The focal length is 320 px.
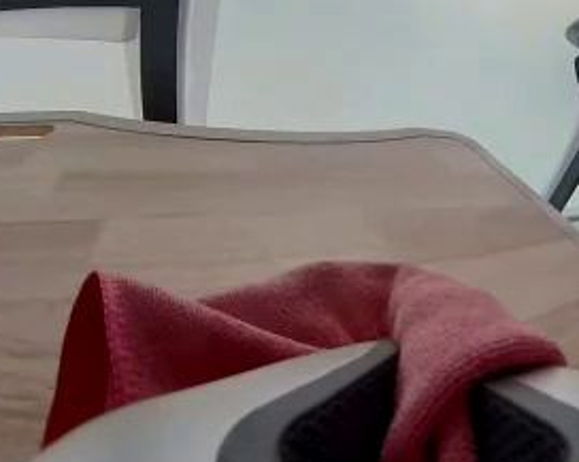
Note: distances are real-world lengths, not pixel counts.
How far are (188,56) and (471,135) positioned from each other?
94.8cm

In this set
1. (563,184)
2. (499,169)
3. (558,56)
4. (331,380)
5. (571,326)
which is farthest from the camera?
(563,184)

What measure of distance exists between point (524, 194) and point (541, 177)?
1.262 metres

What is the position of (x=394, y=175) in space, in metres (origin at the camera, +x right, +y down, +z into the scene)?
(0.123, -0.066, 0.367)

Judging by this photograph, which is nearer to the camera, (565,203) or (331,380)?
(331,380)

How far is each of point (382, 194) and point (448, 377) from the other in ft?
0.918

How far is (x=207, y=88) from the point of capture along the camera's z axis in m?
0.786

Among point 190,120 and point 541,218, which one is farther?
point 190,120

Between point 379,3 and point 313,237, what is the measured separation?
2.397 ft

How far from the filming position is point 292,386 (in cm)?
8.3

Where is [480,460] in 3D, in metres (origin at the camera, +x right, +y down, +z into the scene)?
(0.047, 0.068, 0.072)

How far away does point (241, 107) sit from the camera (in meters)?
0.837

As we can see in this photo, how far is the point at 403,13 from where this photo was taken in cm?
69.7

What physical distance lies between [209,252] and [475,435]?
21.7cm

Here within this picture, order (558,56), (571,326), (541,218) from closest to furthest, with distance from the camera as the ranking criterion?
1. (571,326)
2. (541,218)
3. (558,56)

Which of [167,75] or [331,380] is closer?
[331,380]

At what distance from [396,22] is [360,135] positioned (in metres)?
0.521

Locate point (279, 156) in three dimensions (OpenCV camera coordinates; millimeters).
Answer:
(-13, -85, 375)

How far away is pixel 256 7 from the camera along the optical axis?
2.201 feet

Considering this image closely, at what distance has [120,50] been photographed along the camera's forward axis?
2.207 feet

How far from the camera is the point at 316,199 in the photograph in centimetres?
31.9

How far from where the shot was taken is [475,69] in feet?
2.696

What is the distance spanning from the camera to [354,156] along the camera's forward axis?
1.288 ft
